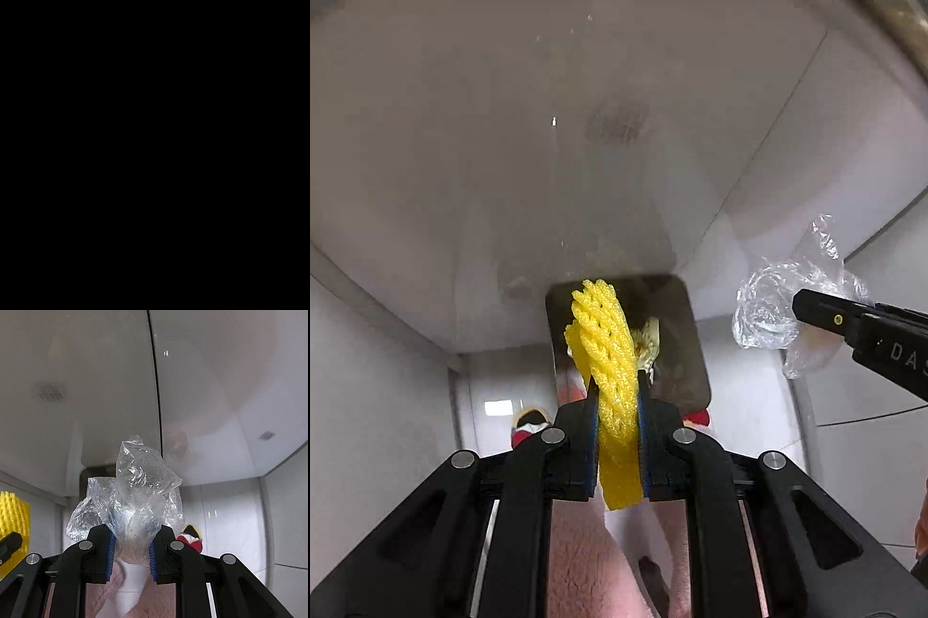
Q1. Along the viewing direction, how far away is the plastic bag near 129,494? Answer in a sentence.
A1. The camera is separated from the plastic bag near 129,494 by 107 mm.

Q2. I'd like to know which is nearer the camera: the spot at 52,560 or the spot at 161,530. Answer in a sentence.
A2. The nearer to the camera, of the spot at 52,560 and the spot at 161,530, is the spot at 52,560.

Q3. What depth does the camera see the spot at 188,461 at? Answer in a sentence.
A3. Relative to the camera, the spot at 188,461 sits at a depth of 419 mm.

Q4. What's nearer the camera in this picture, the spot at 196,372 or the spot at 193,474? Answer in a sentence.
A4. Weighing the spot at 196,372 against the spot at 193,474 for camera distance, the nearer is the spot at 196,372.

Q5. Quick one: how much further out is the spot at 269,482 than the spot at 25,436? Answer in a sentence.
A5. The depth gap between the spot at 25,436 and the farther spot at 269,482 is 368 mm.

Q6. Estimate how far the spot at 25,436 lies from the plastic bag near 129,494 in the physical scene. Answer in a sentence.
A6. From the plastic bag near 129,494 to the spot at 25,436 it is 244 mm.

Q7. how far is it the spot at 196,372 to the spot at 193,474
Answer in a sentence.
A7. From the spot at 196,372 to the spot at 193,474 it is 381 mm.

